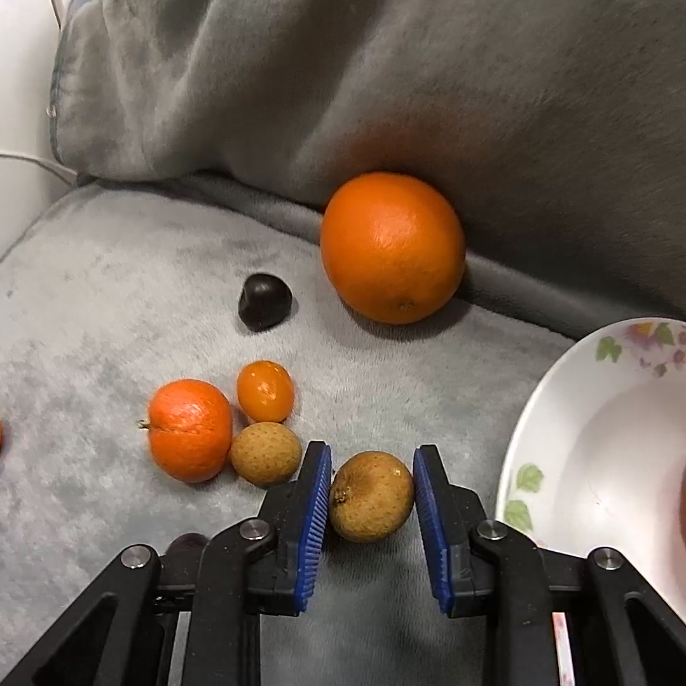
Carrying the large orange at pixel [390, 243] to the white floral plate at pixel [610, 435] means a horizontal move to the right in the frame.
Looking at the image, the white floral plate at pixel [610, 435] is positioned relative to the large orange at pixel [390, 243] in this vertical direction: down.
